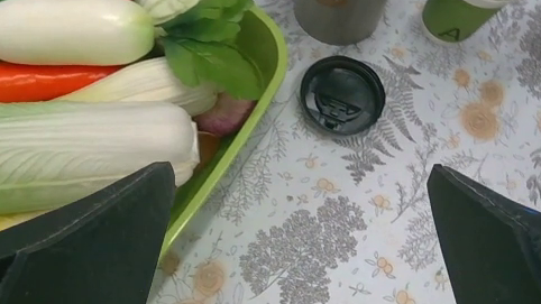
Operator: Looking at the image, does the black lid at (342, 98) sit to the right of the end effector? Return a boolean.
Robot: true
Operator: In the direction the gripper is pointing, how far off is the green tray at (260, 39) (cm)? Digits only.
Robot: 25.6
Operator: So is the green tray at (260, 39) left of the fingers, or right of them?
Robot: left
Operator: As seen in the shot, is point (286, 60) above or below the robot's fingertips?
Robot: above
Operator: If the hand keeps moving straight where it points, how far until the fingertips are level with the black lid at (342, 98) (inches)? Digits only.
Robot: 9.7
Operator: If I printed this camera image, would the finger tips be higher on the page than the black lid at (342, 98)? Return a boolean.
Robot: false
